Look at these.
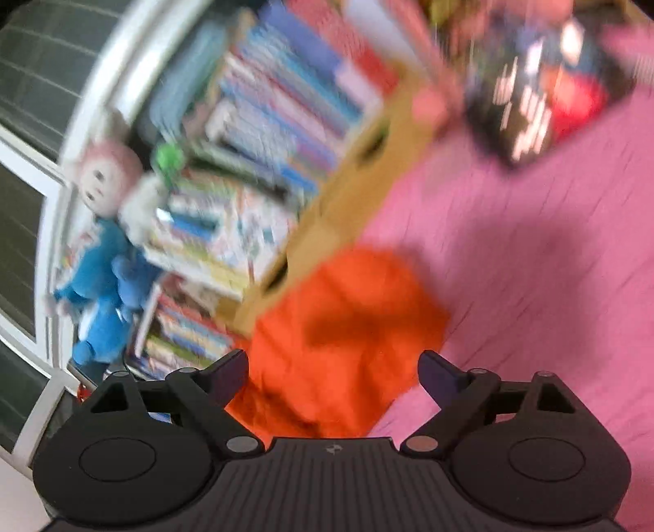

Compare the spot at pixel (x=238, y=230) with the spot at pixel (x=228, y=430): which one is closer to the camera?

The spot at pixel (x=228, y=430)

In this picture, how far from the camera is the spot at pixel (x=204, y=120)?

Roughly 37.1 centimeters

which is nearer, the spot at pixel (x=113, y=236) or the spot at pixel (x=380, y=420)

The spot at pixel (x=380, y=420)

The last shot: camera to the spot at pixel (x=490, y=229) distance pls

Roughly 21.2 centimeters

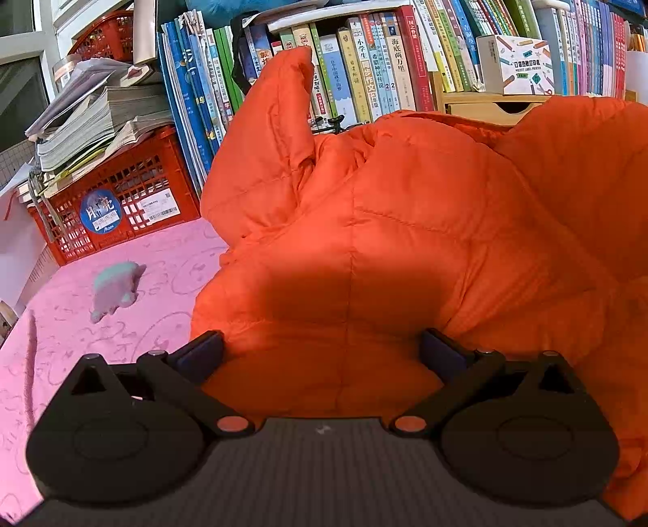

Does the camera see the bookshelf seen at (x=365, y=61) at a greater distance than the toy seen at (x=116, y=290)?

Yes

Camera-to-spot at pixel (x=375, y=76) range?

Roughly 35.8 centimeters

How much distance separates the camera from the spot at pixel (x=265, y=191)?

Roughly 14.0 centimeters

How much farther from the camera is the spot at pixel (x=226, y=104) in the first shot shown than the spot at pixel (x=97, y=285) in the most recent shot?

7.8 centimeters

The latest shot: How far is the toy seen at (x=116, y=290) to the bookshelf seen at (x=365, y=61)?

Roughly 41.6 centimeters

